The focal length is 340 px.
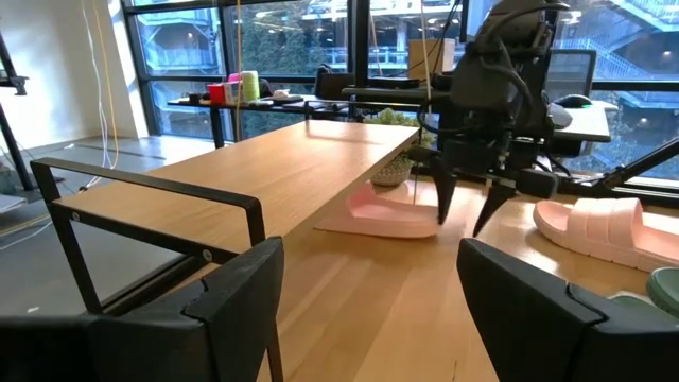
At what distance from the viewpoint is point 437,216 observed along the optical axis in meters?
0.52

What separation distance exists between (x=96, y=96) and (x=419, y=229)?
4.62 m

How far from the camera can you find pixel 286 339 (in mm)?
337

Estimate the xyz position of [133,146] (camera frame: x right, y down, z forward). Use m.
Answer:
(-2.324, -0.522, 3.777)

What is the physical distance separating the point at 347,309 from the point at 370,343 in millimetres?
54

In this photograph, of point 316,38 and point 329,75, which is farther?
point 316,38

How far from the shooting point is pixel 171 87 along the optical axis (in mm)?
3940

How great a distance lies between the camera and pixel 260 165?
371 millimetres

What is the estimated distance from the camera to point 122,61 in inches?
151.41

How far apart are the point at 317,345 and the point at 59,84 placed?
4583 mm

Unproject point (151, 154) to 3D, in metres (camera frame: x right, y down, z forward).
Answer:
(-1.960, -0.406, 3.490)

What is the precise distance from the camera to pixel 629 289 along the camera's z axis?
40.1cm

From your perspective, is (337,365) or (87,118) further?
(87,118)

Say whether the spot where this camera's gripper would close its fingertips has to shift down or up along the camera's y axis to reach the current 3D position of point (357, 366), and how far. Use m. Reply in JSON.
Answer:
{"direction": "down", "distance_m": 0.136}

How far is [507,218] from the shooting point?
58.4cm

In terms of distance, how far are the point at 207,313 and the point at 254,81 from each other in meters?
2.74

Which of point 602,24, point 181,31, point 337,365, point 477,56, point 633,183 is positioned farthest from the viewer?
point 181,31

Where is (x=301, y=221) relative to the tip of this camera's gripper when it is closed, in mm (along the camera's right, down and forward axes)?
(-39, 0, 130)

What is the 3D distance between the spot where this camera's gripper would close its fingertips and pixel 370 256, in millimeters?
374

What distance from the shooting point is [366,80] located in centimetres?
126.2

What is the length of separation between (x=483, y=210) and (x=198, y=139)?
13.483 feet

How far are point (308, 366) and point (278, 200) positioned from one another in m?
0.15

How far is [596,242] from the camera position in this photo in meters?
0.46

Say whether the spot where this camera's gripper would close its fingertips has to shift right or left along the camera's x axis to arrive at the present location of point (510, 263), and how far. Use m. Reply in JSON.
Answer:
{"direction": "right", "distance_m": 0.032}

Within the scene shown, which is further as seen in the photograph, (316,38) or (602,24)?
(316,38)

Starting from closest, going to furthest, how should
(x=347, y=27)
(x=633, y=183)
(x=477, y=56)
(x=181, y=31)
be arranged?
(x=477, y=56), (x=633, y=183), (x=347, y=27), (x=181, y=31)

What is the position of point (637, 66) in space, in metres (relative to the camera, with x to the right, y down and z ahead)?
(2.149, -0.933, 2.480)
